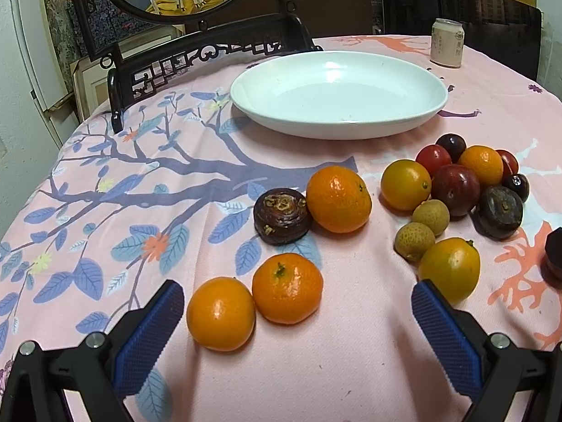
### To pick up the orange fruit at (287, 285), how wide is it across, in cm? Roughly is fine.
around 4 cm

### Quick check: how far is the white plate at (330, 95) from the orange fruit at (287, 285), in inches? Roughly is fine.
around 11 in

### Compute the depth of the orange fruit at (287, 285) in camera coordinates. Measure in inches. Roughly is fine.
around 5 in

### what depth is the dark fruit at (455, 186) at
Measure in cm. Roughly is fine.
around 17 cm

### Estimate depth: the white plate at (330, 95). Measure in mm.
around 337 mm

